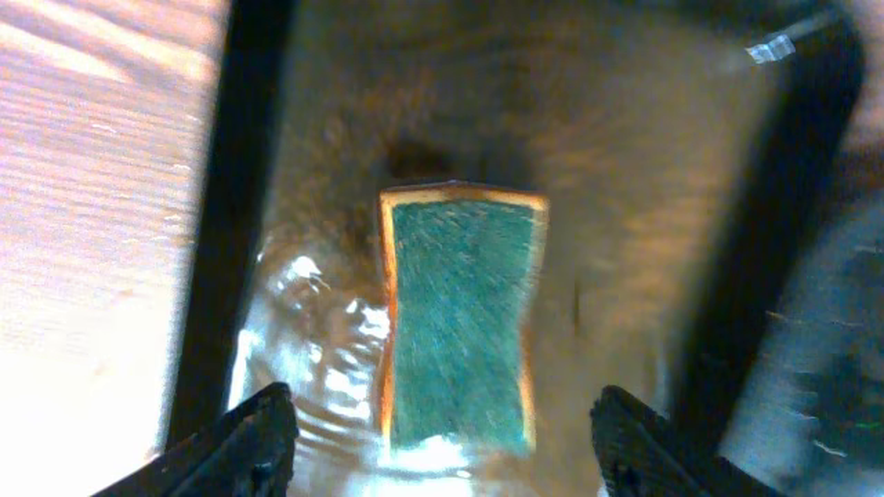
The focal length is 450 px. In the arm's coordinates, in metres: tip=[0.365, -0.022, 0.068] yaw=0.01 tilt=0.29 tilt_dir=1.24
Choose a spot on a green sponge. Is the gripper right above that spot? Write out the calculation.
Green sponge: pixel (459, 311)
Going straight down, the gripper lands at: (427, 323)
Gap right in the image ≈ 0.010 m
Gap up in the image ≈ 0.004 m
Image right, in the arm's axes = (cos(yaw), sin(yaw)) = (cos(0.01), sin(0.01)) = (1.000, 0.010)
Image up, in the arm's axes = (-sin(yaw), cos(yaw)) = (-0.010, 1.000)
Move = gap right · image right + gap up · image up = 0.010 · (1.000, 0.010) + 0.004 · (-0.010, 1.000) = (0.010, 0.004) m
New position = tip + move = (0.365, -0.022) + (0.010, 0.004) = (0.375, -0.018) m
Length of the move = √(0.010² + 0.004²) = 0.011 m
Lined up (within 0.02 m)? 0.011 < 0.02, so yes
